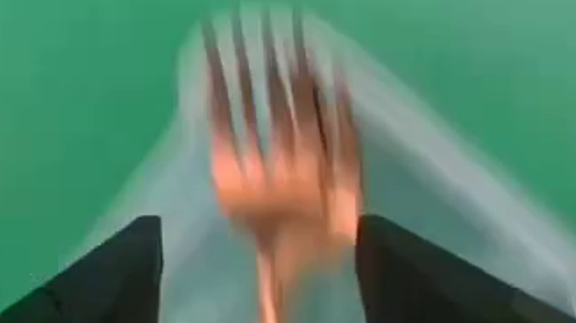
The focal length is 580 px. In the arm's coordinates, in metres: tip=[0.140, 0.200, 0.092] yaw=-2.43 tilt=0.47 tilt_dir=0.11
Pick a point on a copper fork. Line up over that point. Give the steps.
Copper fork: at (280, 166)
Where the gripper would land: (319, 194)
Gap right in the image ≈ -0.011 m
Gap up in the image ≈ 0.007 m
Image right, in the arm's axes = (cos(yaw), sin(yaw)) = (cos(-2.43), sin(-2.43)) = (-0.757, -0.653)
Image up, in the arm's axes = (-sin(yaw), cos(yaw)) = (0.653, -0.757)
Move = gap right × image right + gap up × image up = -0.011 × (-0.757, -0.653) + 0.007 × (0.653, -0.757) = (0.013, 0.002) m
New position = tip + move = (0.140, 0.200) + (0.013, 0.002) = (0.153, 0.202) m
Length of the move = √(0.013² + 0.002²) = 0.013 m
Lined up before the move (within 0.02 m)? 0.013 < 0.02, so yes
